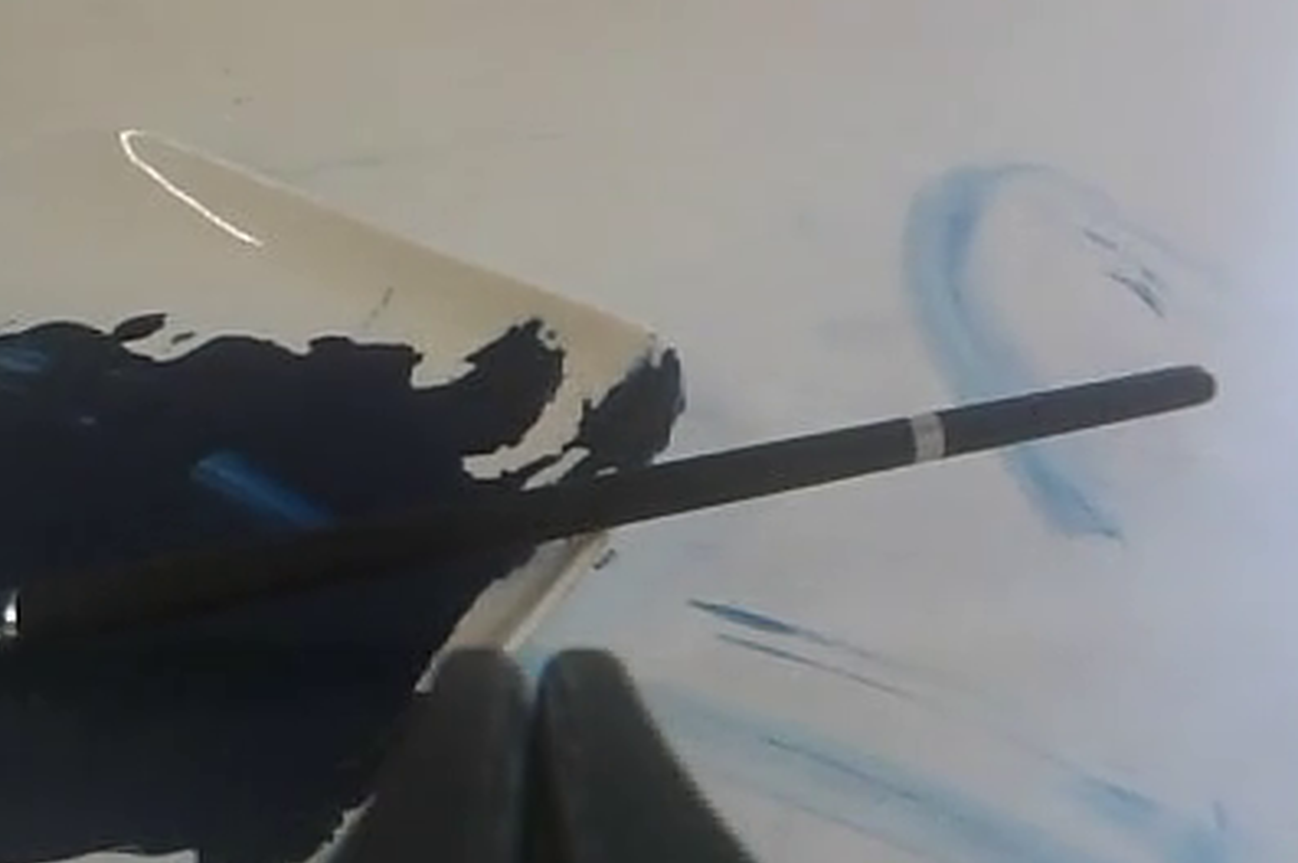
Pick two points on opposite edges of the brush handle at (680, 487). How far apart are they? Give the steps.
True size ≈ 27.8 cm
Opposite edges: (17, 617), (1211, 383)
Apparent size = sqrt((1211 - 17)^2 + (617 - 383)^2) = 1217 px
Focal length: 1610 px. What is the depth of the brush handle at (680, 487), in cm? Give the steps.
Depth = focal length * true size / apparent size = 1610 * 27.8 / 1217 = 36.8 cm
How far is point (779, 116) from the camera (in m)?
0.507
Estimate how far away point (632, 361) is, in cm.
36.8
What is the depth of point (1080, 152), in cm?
47.8
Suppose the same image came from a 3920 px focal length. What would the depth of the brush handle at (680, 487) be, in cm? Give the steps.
Depth = focal length * true size / apparent size = 3920 * 27.8 / 1217 = 89.5 cm
